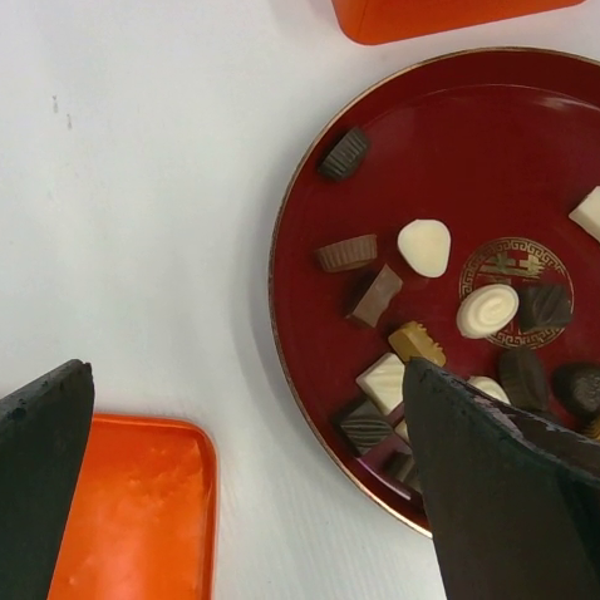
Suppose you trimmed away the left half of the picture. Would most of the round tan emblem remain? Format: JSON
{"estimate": "yes"}
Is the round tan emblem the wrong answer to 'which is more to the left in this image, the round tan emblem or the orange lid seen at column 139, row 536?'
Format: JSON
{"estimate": "yes"}
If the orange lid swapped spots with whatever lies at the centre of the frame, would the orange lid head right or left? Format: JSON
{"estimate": "right"}
